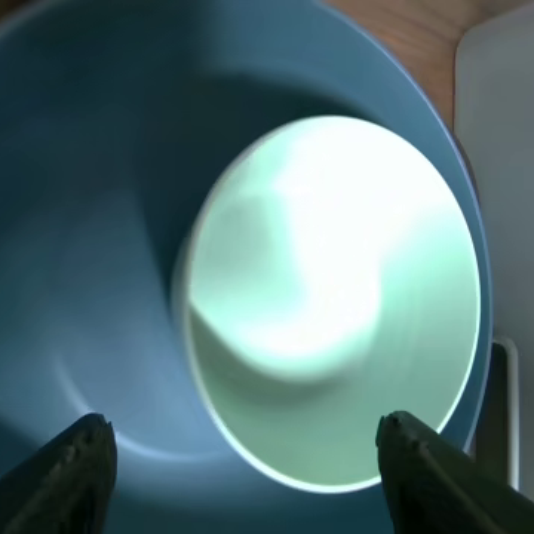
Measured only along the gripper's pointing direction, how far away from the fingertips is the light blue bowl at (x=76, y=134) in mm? about 80 mm
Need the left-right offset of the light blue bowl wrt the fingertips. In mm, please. 50 mm left
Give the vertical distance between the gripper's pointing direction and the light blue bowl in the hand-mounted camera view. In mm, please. 44 mm up
